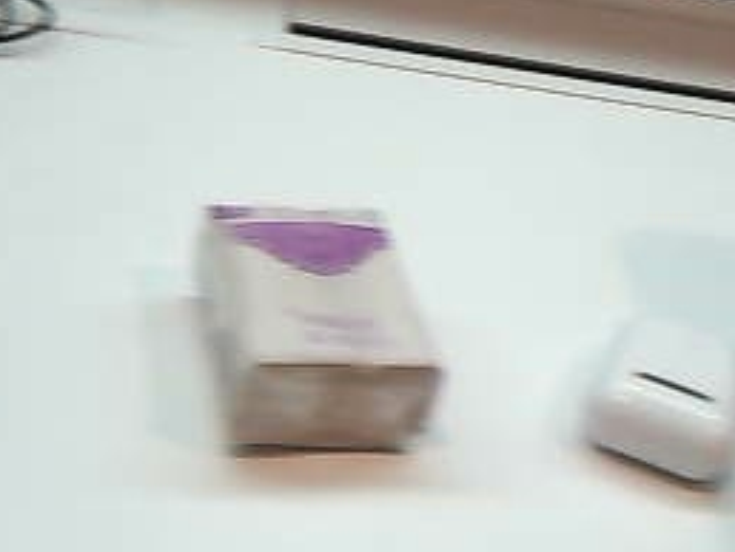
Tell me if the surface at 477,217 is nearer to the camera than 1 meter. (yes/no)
Yes.
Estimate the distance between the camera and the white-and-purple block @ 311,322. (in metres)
It's 0.321 meters away.
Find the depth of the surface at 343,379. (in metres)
It's about 0.313 meters away.
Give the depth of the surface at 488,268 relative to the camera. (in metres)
0.412 meters or so.
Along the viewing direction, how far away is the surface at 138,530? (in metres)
It's 0.296 meters away.
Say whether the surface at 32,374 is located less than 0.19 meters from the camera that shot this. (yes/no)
No.
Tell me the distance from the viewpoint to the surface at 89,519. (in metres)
The surface at 89,519 sits about 0.296 meters away.
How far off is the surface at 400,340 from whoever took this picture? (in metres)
Roughly 0.322 meters from the viewpoint.
